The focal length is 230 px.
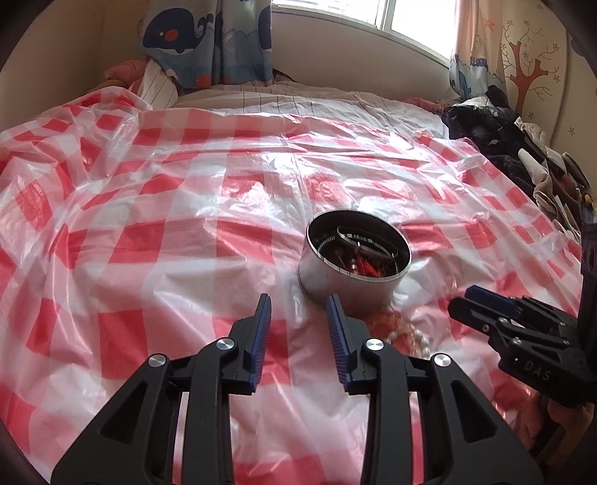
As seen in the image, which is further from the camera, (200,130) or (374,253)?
(200,130)

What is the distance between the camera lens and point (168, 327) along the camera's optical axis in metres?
0.14

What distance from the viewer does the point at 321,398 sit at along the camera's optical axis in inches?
5.30

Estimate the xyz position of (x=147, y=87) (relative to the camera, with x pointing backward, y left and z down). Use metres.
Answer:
(-0.425, 0.415, -0.435)

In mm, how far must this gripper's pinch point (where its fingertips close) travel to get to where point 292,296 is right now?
56

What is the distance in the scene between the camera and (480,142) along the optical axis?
1.863 feet

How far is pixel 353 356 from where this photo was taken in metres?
0.07

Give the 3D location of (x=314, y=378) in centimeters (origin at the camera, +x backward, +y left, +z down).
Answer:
(-14.6, -1.3, 9.7)

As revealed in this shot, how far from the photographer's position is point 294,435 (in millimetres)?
107

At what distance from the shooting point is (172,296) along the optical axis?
5.97 inches

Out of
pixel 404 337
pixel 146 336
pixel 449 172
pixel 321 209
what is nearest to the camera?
pixel 146 336

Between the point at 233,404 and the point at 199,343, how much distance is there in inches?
1.88

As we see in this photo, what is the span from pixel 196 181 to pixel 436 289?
327 mm

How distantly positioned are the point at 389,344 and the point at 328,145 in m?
0.44

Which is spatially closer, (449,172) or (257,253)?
(257,253)

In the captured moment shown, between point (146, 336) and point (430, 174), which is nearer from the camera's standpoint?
point (146, 336)

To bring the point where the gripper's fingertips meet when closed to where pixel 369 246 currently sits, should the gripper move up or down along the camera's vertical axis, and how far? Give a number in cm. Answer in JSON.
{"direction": "up", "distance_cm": 3.2}

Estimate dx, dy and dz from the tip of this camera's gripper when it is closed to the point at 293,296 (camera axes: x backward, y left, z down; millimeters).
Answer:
(-56, 2, 9)

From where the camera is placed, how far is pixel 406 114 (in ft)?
2.55

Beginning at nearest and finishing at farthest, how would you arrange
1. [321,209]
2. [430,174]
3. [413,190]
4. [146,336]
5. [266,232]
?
[146,336] < [266,232] < [321,209] < [413,190] < [430,174]

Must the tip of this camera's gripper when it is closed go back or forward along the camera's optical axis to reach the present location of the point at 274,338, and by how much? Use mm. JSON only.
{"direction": "forward", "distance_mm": 28}

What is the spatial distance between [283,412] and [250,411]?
22 mm

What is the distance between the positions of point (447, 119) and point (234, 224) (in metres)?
0.93

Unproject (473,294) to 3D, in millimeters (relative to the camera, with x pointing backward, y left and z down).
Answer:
(-159, -159, 46)

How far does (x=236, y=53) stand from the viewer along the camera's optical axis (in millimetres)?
635

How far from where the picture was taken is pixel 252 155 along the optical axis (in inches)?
13.67

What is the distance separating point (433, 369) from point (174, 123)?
56.0 centimetres
